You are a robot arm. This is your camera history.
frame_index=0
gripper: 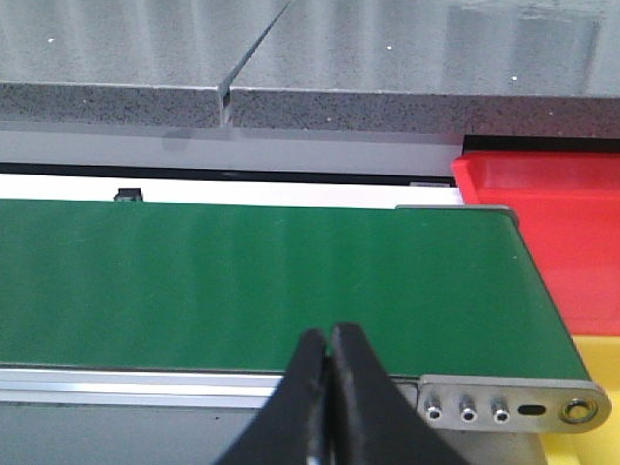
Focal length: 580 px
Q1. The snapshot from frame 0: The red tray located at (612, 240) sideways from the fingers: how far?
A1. 0.228 m to the right

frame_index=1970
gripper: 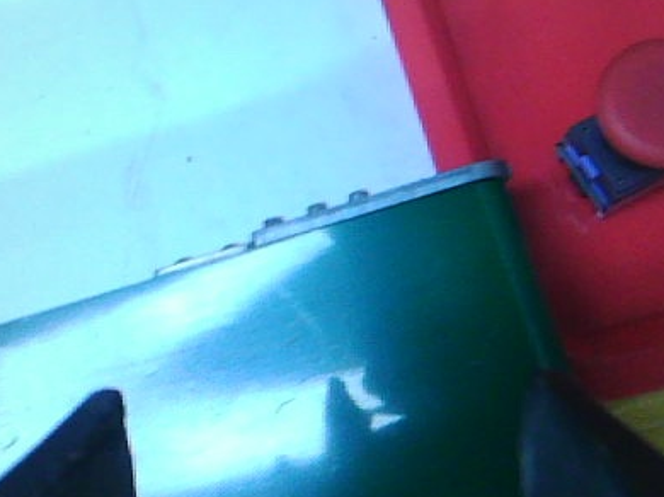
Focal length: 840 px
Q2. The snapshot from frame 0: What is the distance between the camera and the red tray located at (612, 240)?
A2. 0.474 m

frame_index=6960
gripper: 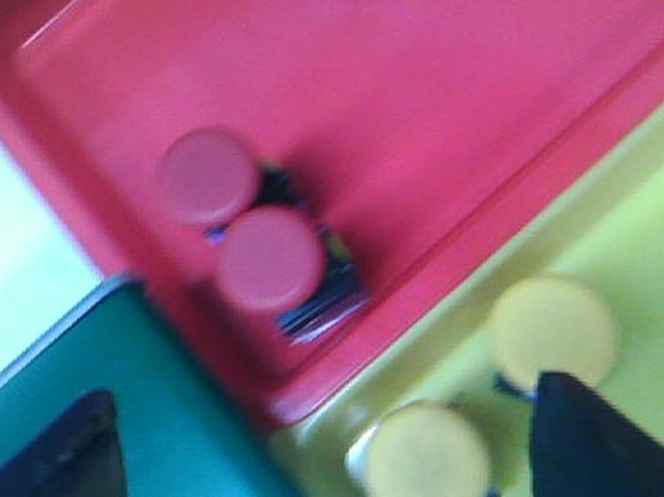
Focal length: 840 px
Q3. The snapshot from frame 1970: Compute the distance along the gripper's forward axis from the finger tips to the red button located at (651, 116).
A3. 0.134 m

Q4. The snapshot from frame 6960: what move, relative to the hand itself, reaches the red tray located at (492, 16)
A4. 0.071 m to the right, 0.024 m up, 0.275 m forward

